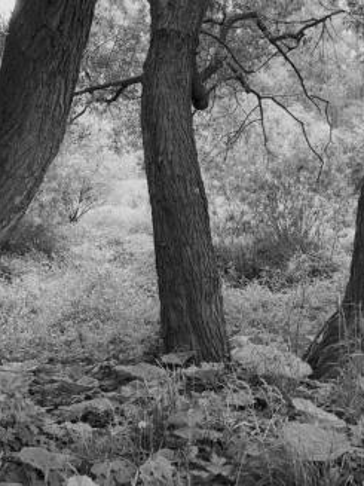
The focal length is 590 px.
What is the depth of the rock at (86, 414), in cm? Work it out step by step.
Edges: (58, 409), (114, 415)
Real size ~ 31.3 cm
Apparent size = sqrt((114 - 58)**2 + (415 - 409)**2) = 56 px
Distance = focal length * real size / apparent size = 590 * 31.3 / 56 = 329.8 cm
